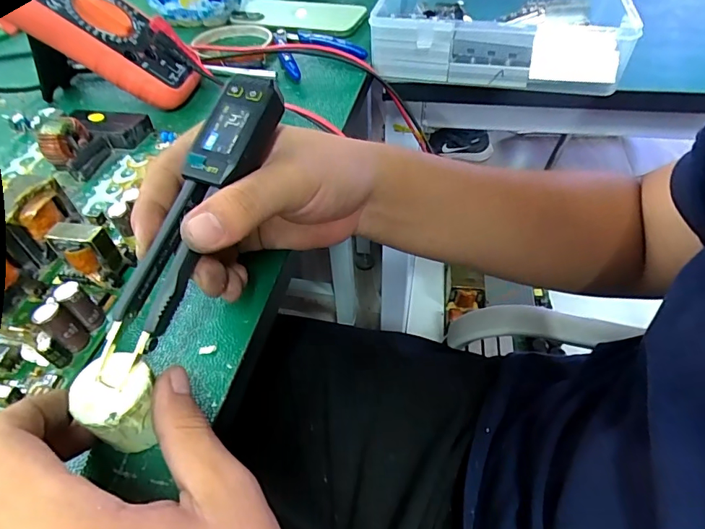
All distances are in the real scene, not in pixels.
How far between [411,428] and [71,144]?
34.5cm

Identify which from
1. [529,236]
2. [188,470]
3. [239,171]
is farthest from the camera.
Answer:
[529,236]

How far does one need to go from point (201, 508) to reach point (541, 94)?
16.21 inches

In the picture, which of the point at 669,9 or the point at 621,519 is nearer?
the point at 621,519

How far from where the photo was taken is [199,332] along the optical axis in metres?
0.227

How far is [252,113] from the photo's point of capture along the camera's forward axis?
199 millimetres

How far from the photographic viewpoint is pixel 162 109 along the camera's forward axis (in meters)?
0.385

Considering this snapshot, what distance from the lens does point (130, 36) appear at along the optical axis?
370 mm

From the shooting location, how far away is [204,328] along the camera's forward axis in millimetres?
229

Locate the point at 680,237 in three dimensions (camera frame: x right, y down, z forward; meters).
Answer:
(0.209, -0.017, 0.284)

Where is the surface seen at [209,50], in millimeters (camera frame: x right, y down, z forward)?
(-142, -213, 443)

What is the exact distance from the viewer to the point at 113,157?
0.331 meters

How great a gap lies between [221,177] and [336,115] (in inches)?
7.95

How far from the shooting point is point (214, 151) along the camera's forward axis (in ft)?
0.635

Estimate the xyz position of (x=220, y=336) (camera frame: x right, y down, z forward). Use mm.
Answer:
(-67, 36, 225)

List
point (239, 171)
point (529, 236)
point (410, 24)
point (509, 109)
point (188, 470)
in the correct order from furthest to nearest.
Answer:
point (509, 109) → point (410, 24) → point (529, 236) → point (239, 171) → point (188, 470)

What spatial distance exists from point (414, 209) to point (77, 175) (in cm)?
23.6

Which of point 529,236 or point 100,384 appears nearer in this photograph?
point 100,384

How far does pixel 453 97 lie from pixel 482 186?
0.595ft

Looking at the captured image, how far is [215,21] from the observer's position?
0.509 m

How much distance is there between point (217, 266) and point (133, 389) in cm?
5.8

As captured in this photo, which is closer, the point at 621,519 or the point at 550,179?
the point at 621,519

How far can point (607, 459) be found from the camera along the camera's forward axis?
248 mm
